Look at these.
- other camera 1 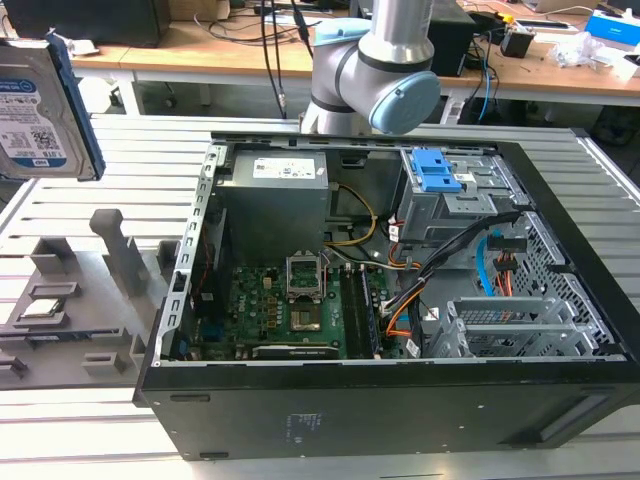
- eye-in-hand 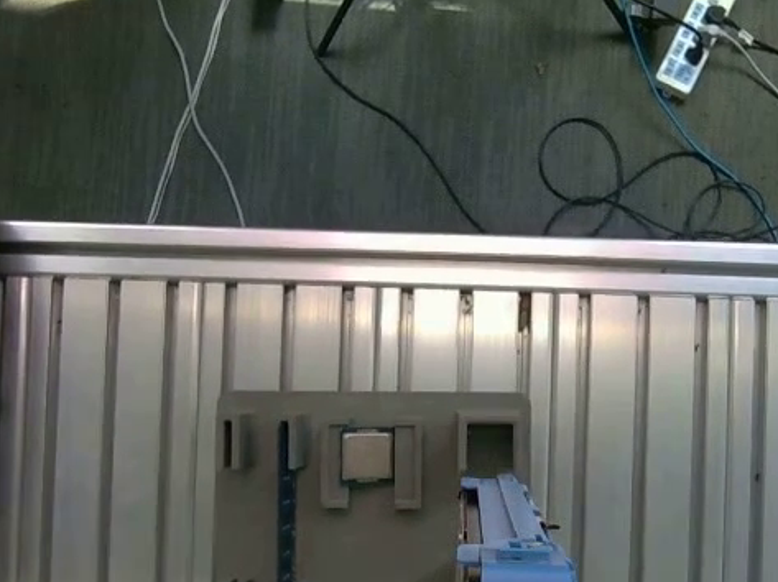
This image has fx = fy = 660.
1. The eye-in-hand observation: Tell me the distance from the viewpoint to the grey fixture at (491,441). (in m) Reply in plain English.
Depth: 0.419 meters.
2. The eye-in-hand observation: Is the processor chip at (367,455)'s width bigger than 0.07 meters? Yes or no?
No
